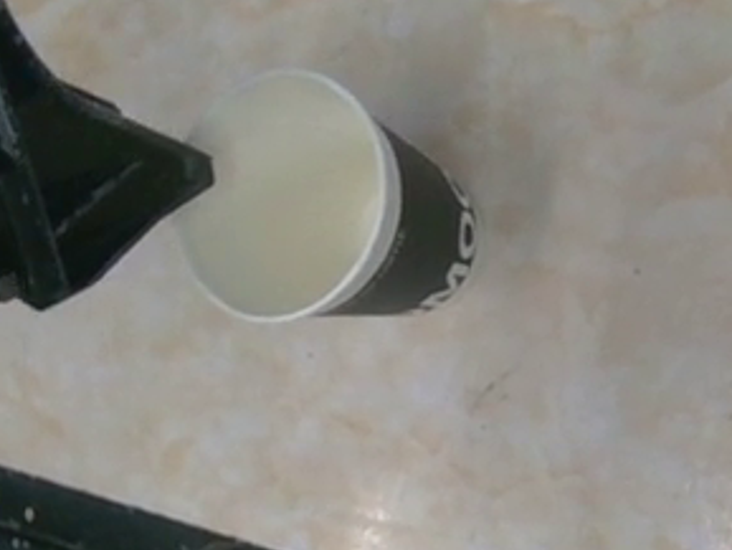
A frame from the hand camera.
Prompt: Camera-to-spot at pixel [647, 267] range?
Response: 44.2 centimeters

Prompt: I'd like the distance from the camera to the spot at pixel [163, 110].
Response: 57.7 centimeters

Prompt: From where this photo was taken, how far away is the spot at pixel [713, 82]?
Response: 43.8 centimeters

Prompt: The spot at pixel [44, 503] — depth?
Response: 59.3 centimeters

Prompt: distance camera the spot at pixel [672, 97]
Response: 44.6 centimeters

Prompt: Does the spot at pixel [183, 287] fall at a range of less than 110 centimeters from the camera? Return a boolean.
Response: true

